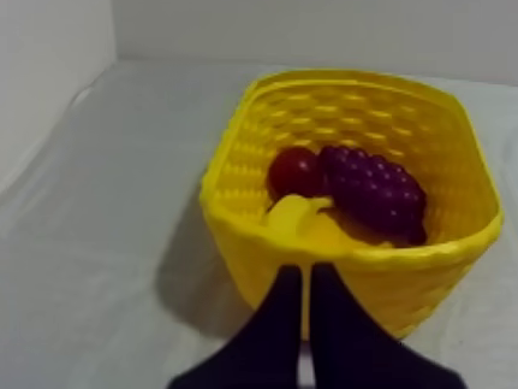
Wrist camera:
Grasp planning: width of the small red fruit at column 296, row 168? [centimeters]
4.7 centimeters

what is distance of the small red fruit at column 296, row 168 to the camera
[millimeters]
404 millimeters

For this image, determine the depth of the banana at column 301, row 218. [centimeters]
38.2 centimeters

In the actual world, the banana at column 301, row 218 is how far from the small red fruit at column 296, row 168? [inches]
1.9 inches

